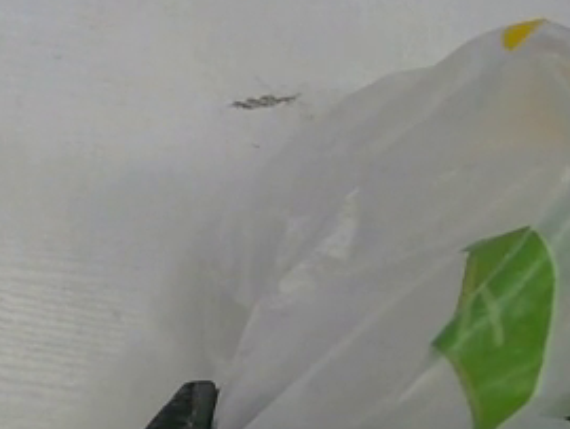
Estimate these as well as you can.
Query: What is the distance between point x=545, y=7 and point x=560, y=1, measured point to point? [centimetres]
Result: around 1.0 centimetres
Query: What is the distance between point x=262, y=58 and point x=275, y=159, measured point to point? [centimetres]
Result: around 4.2 centimetres
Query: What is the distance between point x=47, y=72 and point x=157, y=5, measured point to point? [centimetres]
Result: around 5.2 centimetres
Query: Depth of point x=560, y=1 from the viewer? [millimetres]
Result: around 401 millimetres
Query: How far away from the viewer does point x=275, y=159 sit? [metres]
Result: around 0.318 metres
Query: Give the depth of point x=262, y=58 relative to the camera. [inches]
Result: around 13.0 inches
